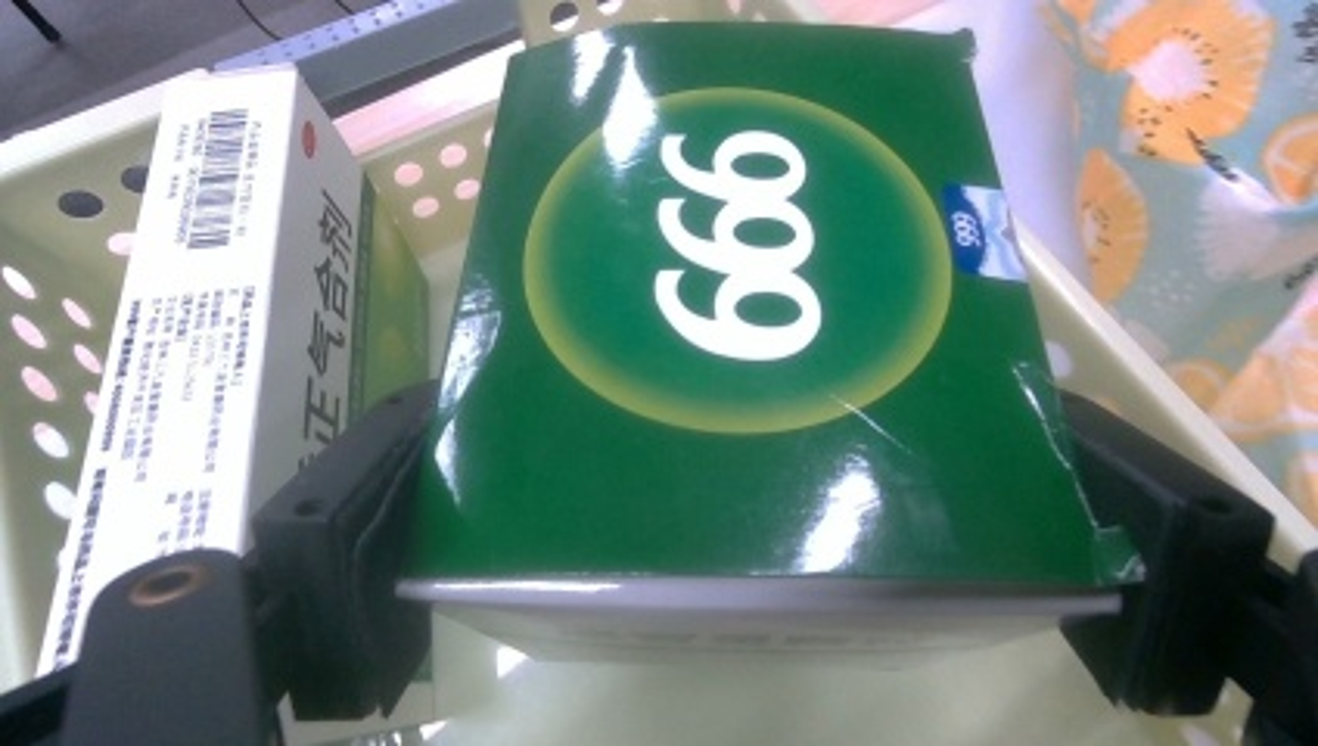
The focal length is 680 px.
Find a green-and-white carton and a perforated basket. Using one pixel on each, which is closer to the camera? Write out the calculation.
Green-and-white carton: at (753, 467), depth ≈ 6.7 cm
Perforated basket: at (76, 163), depth ≈ 16.1 cm
Comparison: 6.7 < 16.1
Closer to the camera: green-and-white carton
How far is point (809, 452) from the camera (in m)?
0.067
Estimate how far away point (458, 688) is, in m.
0.188
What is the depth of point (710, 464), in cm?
6.7
